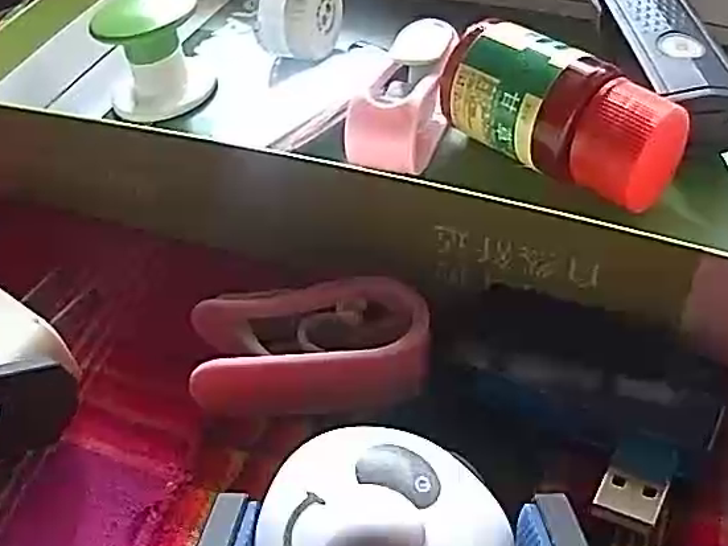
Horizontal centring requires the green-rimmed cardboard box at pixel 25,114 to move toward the right.
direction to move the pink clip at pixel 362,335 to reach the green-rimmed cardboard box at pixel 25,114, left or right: left
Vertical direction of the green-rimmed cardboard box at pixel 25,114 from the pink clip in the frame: up
